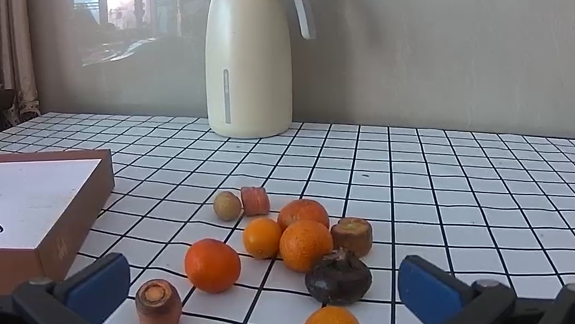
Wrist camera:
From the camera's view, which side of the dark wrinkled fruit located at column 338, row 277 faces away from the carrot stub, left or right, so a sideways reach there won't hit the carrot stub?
right
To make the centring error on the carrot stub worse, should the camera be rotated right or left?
right
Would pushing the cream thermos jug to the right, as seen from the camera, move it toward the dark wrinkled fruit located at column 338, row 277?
yes
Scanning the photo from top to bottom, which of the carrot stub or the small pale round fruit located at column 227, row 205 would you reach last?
the carrot stub
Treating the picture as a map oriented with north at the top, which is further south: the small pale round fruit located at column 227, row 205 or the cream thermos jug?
the small pale round fruit
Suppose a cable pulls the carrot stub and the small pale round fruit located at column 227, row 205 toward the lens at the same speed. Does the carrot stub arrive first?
yes
